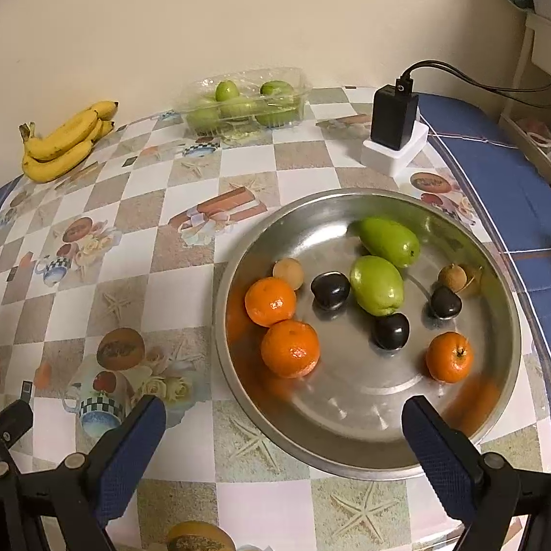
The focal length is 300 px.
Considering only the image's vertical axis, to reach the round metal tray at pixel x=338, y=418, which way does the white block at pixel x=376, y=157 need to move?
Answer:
down
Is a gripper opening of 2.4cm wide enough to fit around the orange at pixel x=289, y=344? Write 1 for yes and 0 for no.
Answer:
0
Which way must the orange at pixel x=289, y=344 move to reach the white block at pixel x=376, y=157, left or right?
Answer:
right
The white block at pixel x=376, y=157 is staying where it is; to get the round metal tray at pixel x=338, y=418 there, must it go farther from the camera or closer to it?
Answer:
farther
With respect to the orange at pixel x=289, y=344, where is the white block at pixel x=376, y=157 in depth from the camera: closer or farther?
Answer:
farther
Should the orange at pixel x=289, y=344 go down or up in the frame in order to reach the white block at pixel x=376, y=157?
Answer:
up
